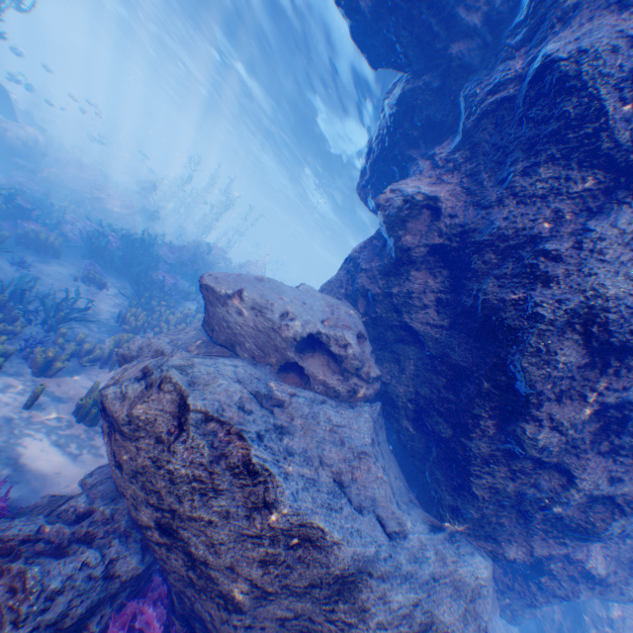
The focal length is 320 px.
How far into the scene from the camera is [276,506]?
3.79 meters

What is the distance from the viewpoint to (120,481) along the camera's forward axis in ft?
13.9

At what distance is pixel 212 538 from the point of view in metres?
3.77

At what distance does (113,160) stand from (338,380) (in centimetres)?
4128

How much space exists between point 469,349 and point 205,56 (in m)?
27.6

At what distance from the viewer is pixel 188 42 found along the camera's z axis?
2244 centimetres

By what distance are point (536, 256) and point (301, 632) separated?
5660 mm

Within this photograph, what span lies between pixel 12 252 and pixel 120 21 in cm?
3622

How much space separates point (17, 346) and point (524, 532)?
10970mm

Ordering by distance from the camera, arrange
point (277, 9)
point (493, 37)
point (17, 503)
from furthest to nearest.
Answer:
point (277, 9)
point (493, 37)
point (17, 503)

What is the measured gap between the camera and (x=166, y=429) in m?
4.03

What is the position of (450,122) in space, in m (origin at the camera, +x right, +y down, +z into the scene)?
(2.59, -3.76, 6.12)

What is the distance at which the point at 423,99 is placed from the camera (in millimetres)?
6363

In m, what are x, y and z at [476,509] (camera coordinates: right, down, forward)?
(2.70, 3.27, 5.36)

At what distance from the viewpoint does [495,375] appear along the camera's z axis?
15.0 ft

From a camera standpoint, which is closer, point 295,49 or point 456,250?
point 456,250

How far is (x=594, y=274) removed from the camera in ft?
12.4

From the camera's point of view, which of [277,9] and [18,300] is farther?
[277,9]

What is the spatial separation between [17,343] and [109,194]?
15336mm

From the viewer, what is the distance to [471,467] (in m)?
5.11

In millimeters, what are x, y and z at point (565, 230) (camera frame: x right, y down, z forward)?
(3273, -1126, 4164)

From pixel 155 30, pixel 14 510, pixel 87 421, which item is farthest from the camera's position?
pixel 155 30

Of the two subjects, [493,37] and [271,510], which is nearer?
[271,510]
